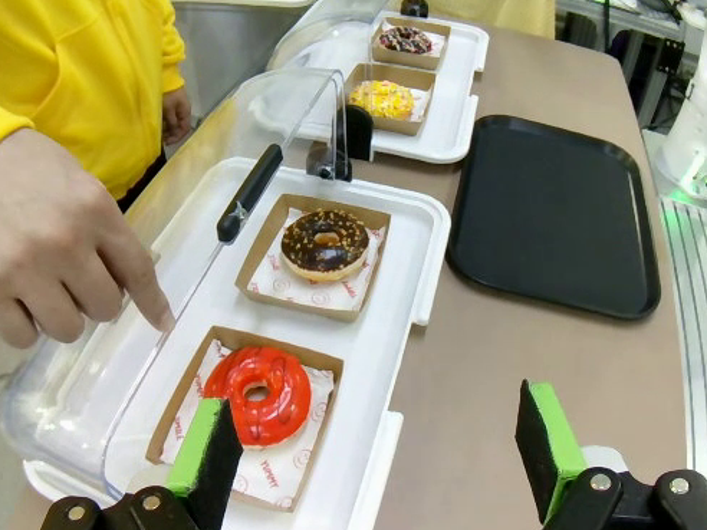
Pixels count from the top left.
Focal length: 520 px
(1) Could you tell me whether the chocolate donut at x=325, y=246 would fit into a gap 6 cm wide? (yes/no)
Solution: No
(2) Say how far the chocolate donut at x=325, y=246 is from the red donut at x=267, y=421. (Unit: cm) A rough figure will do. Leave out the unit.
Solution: 21
